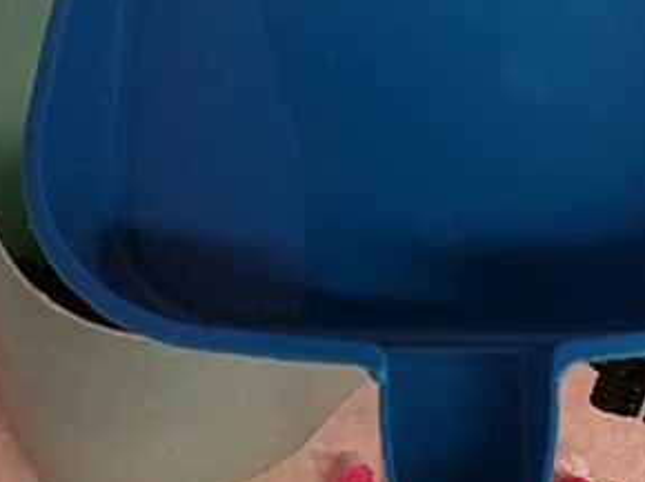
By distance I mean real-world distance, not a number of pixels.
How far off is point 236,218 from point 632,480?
1.655 ft

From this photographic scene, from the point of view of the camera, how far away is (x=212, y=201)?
0.392ft

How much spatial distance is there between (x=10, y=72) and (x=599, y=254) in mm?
303

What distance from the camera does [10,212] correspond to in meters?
0.41

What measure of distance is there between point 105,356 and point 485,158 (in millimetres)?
137

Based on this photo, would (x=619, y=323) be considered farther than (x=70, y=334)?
No

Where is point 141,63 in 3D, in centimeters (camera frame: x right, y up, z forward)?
(-3.0, 2.8, 12.4)

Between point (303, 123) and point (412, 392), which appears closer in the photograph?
point (412, 392)

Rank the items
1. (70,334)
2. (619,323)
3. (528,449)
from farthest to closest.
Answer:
(70,334)
(619,323)
(528,449)

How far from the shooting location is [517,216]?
11.9cm

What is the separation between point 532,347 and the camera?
8.4 cm

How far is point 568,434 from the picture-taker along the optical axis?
536 millimetres

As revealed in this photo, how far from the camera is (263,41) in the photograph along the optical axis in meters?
0.12

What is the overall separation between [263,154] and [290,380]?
180mm

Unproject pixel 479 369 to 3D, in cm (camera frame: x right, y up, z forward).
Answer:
(1.7, -1.4, 8.4)

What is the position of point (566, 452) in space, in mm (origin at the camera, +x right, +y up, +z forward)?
(169, -152, 527)

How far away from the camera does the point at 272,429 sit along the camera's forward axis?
1.154ft

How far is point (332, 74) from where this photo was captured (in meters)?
0.12

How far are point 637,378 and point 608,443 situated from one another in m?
0.16

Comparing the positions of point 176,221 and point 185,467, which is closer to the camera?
point 176,221

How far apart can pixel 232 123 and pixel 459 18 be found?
0.04 meters

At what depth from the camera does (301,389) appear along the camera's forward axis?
1.033 ft

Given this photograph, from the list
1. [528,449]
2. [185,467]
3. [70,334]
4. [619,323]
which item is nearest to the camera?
[528,449]
